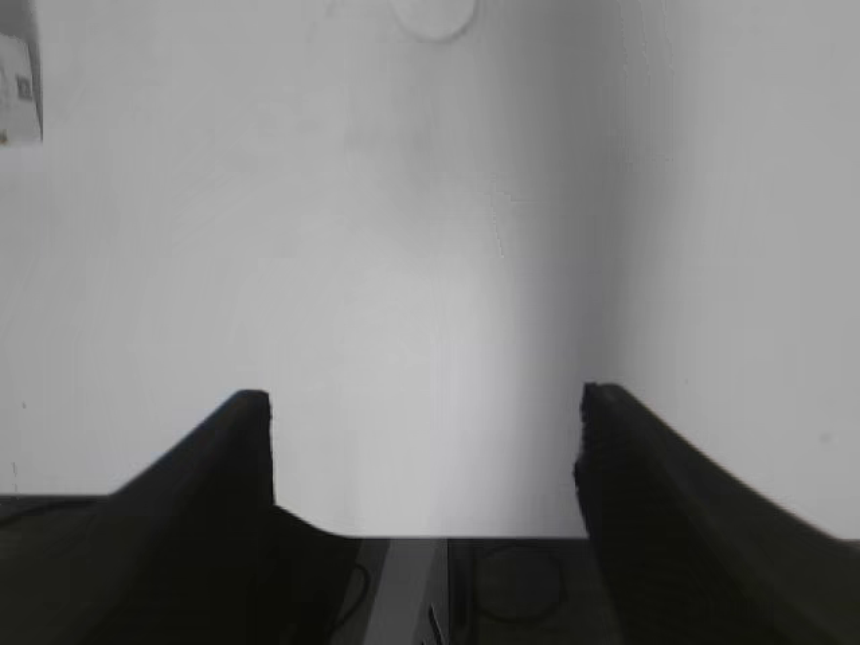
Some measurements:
The bottle at (20,88) sits 33.0 cm from the camera.
Relative to the gripper, the bottle at (20,88) is on the left.
